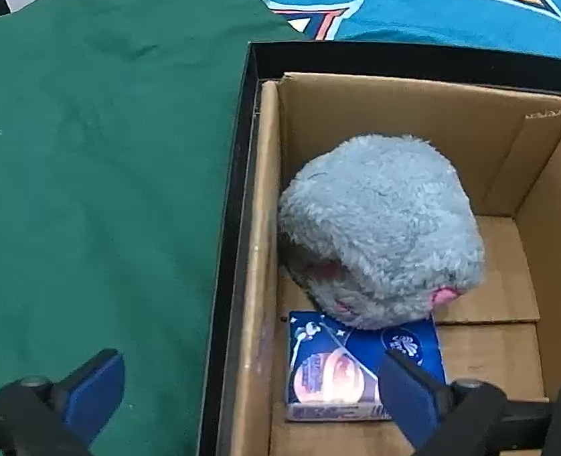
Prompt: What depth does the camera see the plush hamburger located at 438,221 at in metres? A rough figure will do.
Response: No plush hamburger in this image.

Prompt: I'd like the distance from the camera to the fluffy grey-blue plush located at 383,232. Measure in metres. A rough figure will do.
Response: 0.19 m.

